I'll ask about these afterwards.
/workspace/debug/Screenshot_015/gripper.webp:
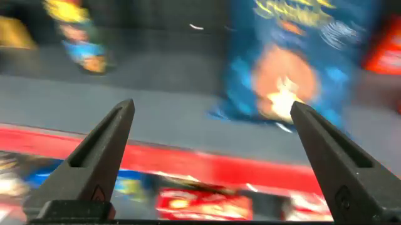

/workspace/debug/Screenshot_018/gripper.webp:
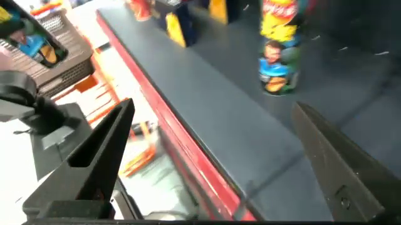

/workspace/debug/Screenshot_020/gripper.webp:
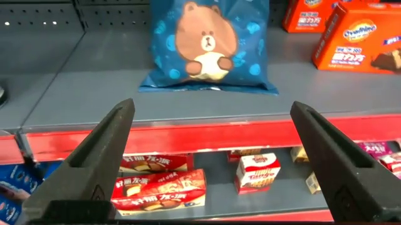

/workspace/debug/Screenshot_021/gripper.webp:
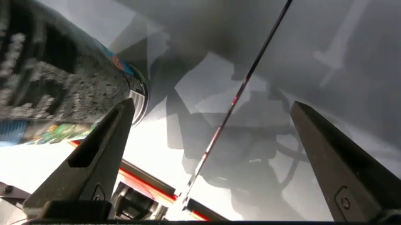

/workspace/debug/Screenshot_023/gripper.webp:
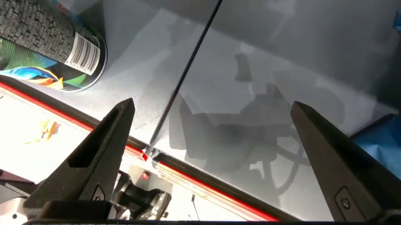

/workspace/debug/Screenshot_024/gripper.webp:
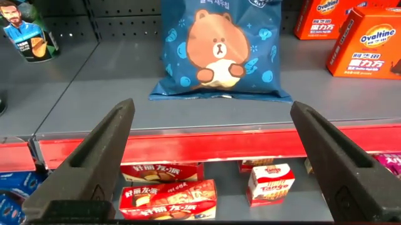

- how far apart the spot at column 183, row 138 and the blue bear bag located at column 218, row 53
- Roughly 0.114 meters.
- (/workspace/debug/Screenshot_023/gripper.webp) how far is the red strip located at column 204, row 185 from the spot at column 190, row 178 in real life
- Around 0.014 meters.
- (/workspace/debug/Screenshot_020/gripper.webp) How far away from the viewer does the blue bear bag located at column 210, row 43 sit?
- Somewhere near 0.256 meters.
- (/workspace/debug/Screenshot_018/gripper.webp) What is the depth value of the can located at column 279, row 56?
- Maybe 0.316 meters.
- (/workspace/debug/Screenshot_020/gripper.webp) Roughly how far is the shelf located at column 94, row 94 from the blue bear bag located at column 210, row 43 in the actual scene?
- It's about 0.185 meters.
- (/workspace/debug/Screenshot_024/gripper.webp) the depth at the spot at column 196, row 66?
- I'd say 0.263 meters.
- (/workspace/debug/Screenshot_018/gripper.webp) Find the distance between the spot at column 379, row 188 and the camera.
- Its depth is about 0.066 meters.
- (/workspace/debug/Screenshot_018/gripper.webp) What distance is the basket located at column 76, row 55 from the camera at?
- I'd estimate 0.700 meters.
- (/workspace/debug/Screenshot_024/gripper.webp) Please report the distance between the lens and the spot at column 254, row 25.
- It's roughly 0.262 meters from the lens.
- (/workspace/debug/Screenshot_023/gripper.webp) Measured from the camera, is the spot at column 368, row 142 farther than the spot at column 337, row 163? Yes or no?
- Yes.
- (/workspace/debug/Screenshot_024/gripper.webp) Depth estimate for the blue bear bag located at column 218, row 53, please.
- I'd say 0.255 meters.
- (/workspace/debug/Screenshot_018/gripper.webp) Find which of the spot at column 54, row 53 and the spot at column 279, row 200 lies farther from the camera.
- The spot at column 54, row 53, it's more distant.
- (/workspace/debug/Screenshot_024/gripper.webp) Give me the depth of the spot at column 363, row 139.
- I'd say 0.265 meters.
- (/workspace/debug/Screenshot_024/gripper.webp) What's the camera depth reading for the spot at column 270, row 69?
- Close to 0.271 meters.
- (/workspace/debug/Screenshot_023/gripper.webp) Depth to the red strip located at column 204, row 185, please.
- Depth: 0.183 meters.
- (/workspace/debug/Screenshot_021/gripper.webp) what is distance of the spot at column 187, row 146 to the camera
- Roughly 0.188 meters from the viewpoint.
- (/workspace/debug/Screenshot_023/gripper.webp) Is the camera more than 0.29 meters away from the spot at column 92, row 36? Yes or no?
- No.
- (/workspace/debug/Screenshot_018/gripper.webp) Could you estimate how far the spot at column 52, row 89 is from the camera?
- Somewhere near 0.675 meters.
